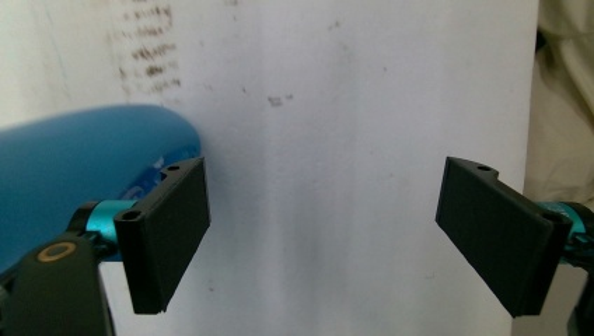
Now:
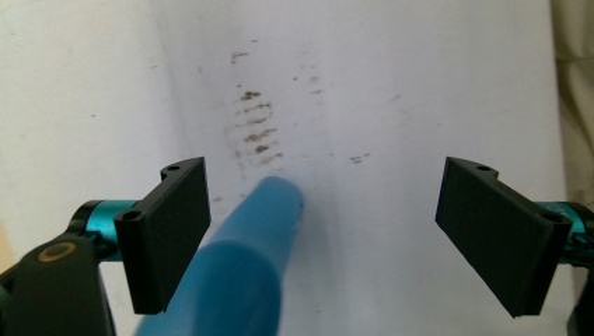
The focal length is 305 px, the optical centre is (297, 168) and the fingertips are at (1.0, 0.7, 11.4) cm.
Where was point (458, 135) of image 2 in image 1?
[409, 87]
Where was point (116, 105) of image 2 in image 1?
out of view
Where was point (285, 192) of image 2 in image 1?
[180, 132]
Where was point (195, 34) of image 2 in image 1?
out of view
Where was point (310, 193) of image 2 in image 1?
[212, 139]
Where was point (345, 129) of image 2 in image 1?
[265, 59]
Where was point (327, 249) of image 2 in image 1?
[229, 213]
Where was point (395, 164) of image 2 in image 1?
[324, 114]
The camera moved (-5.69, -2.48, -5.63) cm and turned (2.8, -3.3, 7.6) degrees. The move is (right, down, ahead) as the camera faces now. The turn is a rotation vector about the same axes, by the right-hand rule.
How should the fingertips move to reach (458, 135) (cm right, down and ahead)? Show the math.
In image 1: (409, 87)
Lens distortion: small
With the camera's turn undone = (409, 87) rotated by (-2.8, 3.3, -7.6) degrees = (417, 86)
Disparity in y = 86 − 135 = -49 px
Pixels from centre = 86 − 168 = -82 px
Depth = (focal length × move down − pixels from centre × move ahead) / disparity = (305 × (-2.48) − (-82) × (-5.63)) / (-49) = (-756.4 − 461.66) / (-49) = -1218.06 / (-49) = 24.9 cm
Right of the camera ≈ 13.3 cm
Down from the camera ≈ -2.7 cm
From the fingertips = (right, down, depth) − fingertips = (13.3, -2.7, 24.9) − (1.0, 0.7, 11.4) = (12.3, -3.4, 13.5) cm
If I closed now, would that point be between the fingertips? no
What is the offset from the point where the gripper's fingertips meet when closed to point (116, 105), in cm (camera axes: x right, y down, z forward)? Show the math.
In image 1: out of view, so can't triangulate
Estimated depth ≈ 26.0 cm
Right of the camera = (x − centre x) × depth / focal length = (116 − 297) × 26.0 / 305 = -15.4 cm
Down from the camera = (y − centre y) × depth / focal length = (105 − 168) × 26.0 / 305 = -5.4 cm
From the fingertips = (right, down, depth) − fingertips = (-15.4, -5.4, 26.0) − (1.0, 0.7, 11.4) = (-16.4, -6.1, 14.6) cm
If I closed now, would that point be between the fingertips? no
